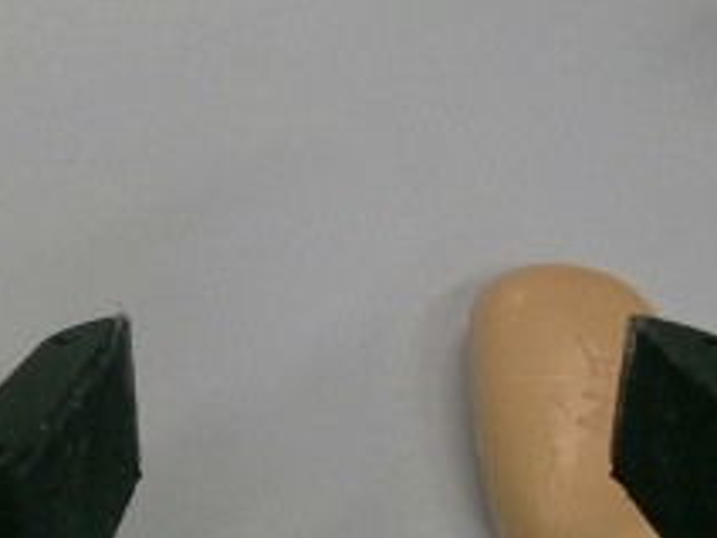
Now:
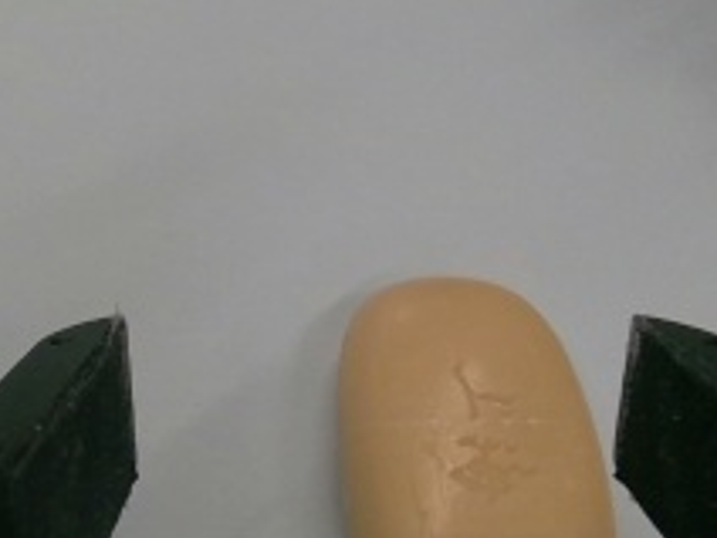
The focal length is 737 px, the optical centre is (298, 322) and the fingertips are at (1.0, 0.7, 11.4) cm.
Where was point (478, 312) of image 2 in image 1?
[592, 292]
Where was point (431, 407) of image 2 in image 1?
[556, 366]
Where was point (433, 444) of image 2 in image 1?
[559, 396]
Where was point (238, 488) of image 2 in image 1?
[378, 433]
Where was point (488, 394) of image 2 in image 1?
[605, 358]
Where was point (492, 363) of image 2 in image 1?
[606, 334]
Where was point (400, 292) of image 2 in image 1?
[518, 276]
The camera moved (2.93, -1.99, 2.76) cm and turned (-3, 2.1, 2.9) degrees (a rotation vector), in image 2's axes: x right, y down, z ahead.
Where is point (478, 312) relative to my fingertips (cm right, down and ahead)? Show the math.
Match in image 1: (592, 292)
Lens distortion: small
Without the rotation = (592, 292) rotated by (3, -2.1, -2.9) degrees = (559, 240)
Disparity in x = 559 - 478 = 81 px
Pixels from centre = 559 - 298 = 261 px
Depth = (focal length · move right - pixels from centre · move ahead) / disparity = (737 · 2.93 - 261 · 2.76) / 81 = (2159.41 - 720.36) / 81 = 1439.05 / 81 = 17.8 cm
Right of the camera = (x - centre x) · depth / focal length = (478 - 298) · 17.8 / 737 = 4.3 cm
Down from the camera = (y - centre y) · depth / focal length = (312 - 322) · 17.8 / 737 = -0.2 cm
From the fingertips = (right, down, depth) - fingertips = (4.3, -0.2, 17.8) - (1.0, 0.7, 11.4) = (3.3, -0.9, 6.4) cm
Would the fingertips close on that exact spot? no
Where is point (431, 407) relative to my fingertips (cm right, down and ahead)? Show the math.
Match in image 1: (556, 366)
Lens distortion: small
Without the rotation = (556, 366) rotated by (3, -2.1, -2.9) degrees = (527, 315)
Disparity in x = 527 - 431 = 96 px
Pixels from centre = 527 - 298 = 229 px
Depth = (focal length · move right - pixels from centre · move ahead) / disparity = (737 · 2.93 - 229 · 2.76) / 96 = (2159.41 - 632.04) / 96 = 1527.37 / 96 = 15.9 cm
Right of the camera = (x - centre x) · depth / focal length = (431 - 298) · 15.9 / 737 = 2.9 cm
Down from the camera = (y - centre y) · depth / focal length = (407 - 322) · 15.9 / 737 = 1.8 cm
From the fingertips = (right, down, depth) - fingertips = (2.9, 1.8, 15.9) - (1.0, 0.7, 11.4) = (1.9, 1.1, 4.5) cm
Would the fingertips close on that exact spot? no
